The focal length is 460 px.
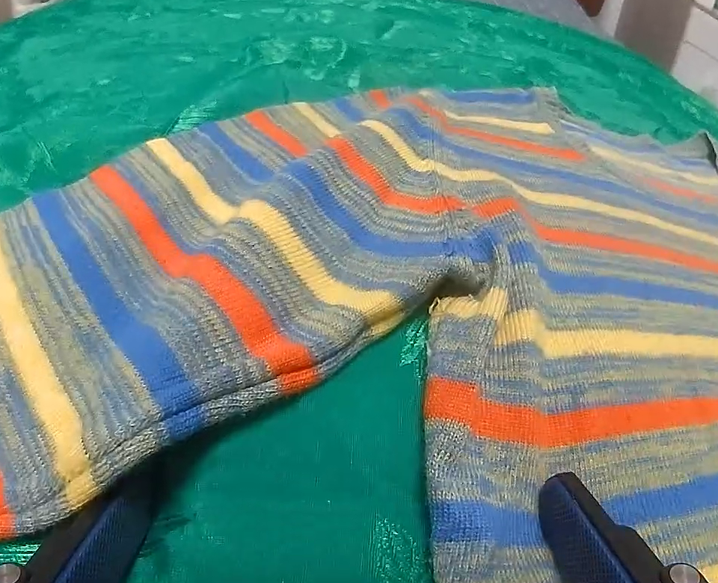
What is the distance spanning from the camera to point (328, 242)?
0.132 meters

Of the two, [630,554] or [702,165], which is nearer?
[630,554]

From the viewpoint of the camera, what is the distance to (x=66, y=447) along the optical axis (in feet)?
0.252

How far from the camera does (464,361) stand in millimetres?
107

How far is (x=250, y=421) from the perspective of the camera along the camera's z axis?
95mm

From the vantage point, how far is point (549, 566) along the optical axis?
0.249 ft

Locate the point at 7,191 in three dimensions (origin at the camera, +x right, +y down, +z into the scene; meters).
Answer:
(-0.146, -0.047, 0.149)

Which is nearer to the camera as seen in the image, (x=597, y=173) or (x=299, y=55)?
(x=597, y=173)

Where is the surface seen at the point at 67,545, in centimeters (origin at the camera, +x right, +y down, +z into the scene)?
(-5.2, 4.4, 6.1)

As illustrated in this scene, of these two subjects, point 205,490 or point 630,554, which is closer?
point 630,554

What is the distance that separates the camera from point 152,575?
0.230 ft

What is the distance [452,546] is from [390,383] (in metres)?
0.041

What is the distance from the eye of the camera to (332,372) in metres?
0.106

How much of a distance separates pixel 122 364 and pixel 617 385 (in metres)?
0.125

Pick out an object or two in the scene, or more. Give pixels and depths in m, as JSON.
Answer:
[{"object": "sweater", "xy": [612, 313], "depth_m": 0.131}]

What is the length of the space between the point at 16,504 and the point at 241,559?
50 millimetres

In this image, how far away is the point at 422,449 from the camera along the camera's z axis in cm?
9.6

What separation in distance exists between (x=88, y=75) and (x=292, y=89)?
0.156m
